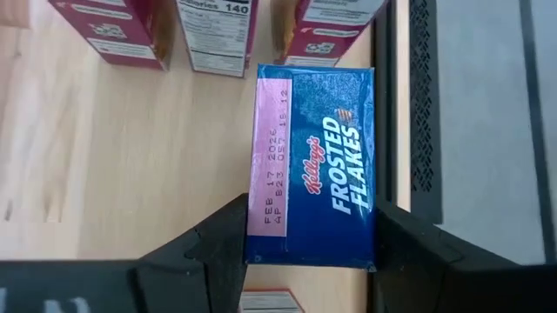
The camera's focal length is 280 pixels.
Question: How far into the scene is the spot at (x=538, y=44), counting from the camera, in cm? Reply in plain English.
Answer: The z-distance from the camera to the spot at (x=538, y=44) is 139.4 cm.

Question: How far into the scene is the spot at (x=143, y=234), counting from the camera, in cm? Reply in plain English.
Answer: The z-distance from the camera to the spot at (x=143, y=234) is 22.7 cm.

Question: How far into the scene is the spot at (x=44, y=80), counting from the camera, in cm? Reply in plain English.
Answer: The z-distance from the camera to the spot at (x=44, y=80) is 23.7 cm.

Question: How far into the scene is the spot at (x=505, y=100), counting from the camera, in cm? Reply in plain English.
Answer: The z-distance from the camera to the spot at (x=505, y=100) is 131.8 cm.

